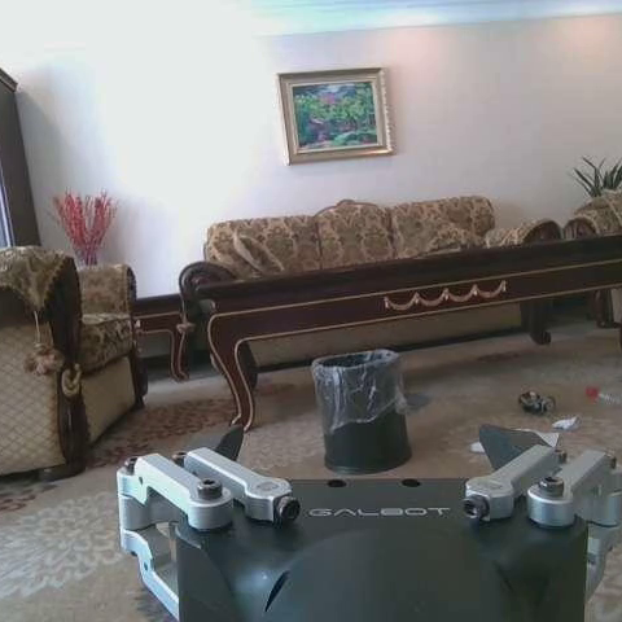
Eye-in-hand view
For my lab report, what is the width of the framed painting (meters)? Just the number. 0.78
